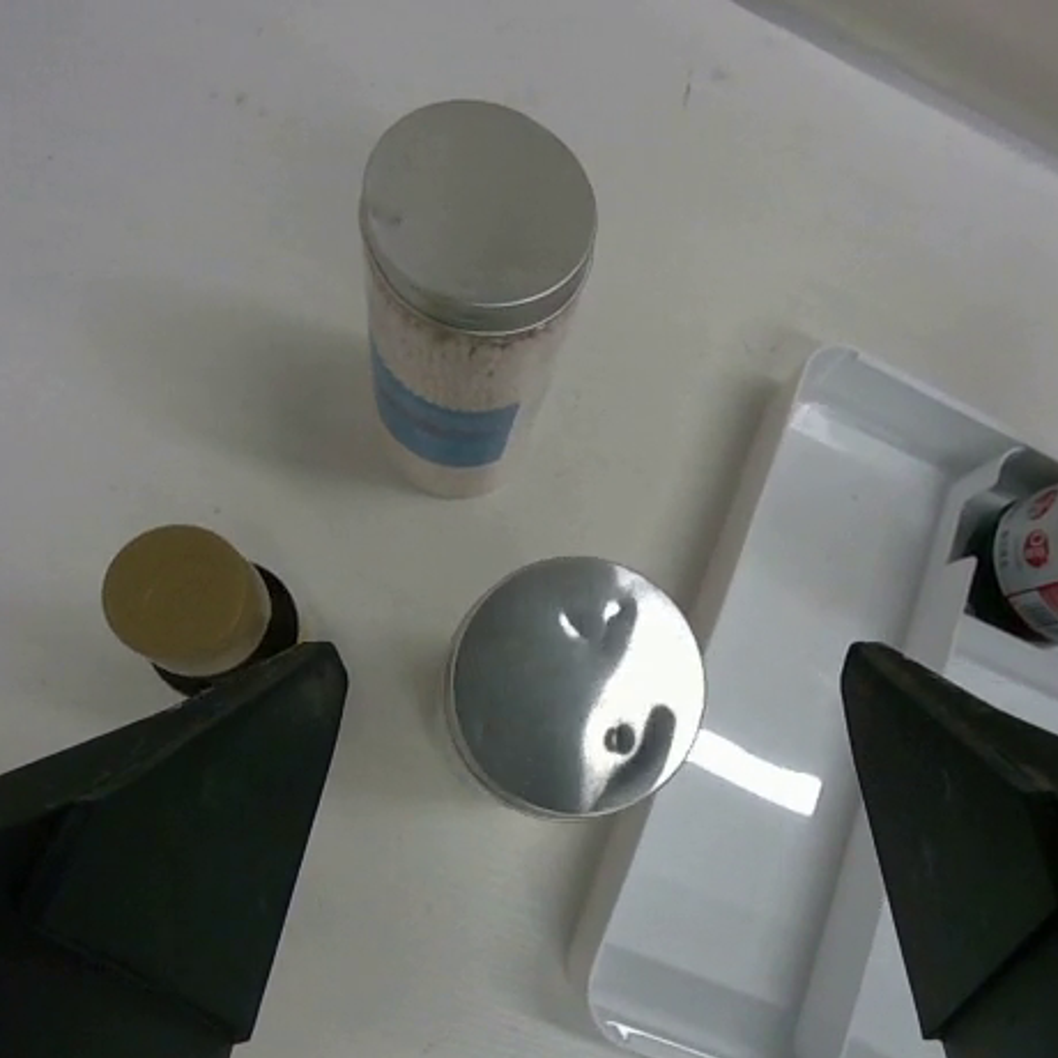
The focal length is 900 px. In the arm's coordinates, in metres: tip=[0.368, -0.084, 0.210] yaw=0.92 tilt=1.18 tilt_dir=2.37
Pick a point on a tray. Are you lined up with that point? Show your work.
Tray: at (734, 955)
Spot straight below the gripper: (538, 701)
Offset right in the image ~ 0.104 m
Offset up in the image ~ -0.072 m
Image right, in the arm's axes = (cos(yaw), sin(yaw)) = (cos(0.92), sin(0.92)) = (0.606, 0.796)
Image up, in the arm's axes = (-sin(yaw), cos(yaw)) = (-0.796, 0.606)
Move = offset right * image right + offset up * image up = 0.104 * (0.606, 0.796) + (-0.072) * (-0.796, 0.606) = (0.120, 0.039) m
Goal = tip + move = (0.368, -0.084) + (0.120, 0.039) = (0.488, -0.045) m
Distance to move = sqrt(0.120**2 + 0.039**2) = 0.126 m
Lined up (within 0.02 m)? 0.126 >= 0.02, so no
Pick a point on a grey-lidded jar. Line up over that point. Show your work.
Grey-lidded jar: at (479, 217)
Spot straight below the gripper: (538, 701)
Offset right in the image ~ -0.017 m
Offset up in the image ~ 0.115 m
Image right, in the arm's axes = (cos(yaw), sin(yaw)) = (cos(0.92), sin(0.92)) = (0.606, 0.796)
Image up, in the arm's axes = (-sin(yaw), cos(yaw)) = (-0.796, 0.606)
Move = offset right * image right + offset up * image up = -0.017 * (0.606, 0.796) + 0.115 * (-0.796, 0.606) = (-0.102, 0.056) m
Goal = tip + move = (0.368, -0.084) + (-0.102, 0.056) = (0.266, -0.028) m
Distance to move = sqrt((-0.102)**2 + 0.056**2) = 0.116 m
Lined up already (within 0.02 m)? 0.116 >= 0.02, so no
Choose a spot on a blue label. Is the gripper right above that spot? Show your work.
Blue label: at (454, 438)
Spot straight below the gripper: (538, 701)
Offset right in the image ~ -0.013 m
Offset up in the image ~ 0.095 m
Image right, in the arm's axes = (cos(yaw), sin(yaw)) = (cos(0.92), sin(0.92)) = (0.606, 0.796)
Image up, in the arm's axes = (-sin(yaw), cos(yaw)) = (-0.796, 0.606)
Move = offset right * image right + offset up * image up = -0.013 * (0.606, 0.796) + 0.095 * (-0.796, 0.606) = (-0.083, 0.047) m
Goal = tip + move = (0.368, -0.084) + (-0.083, 0.047) = (0.285, -0.037) m
Distance to move = sqrt((-0.083)**2 + 0.047**2) = 0.095 m
Lined up (within 0.02 m)? 0.095 >= 0.02, so no
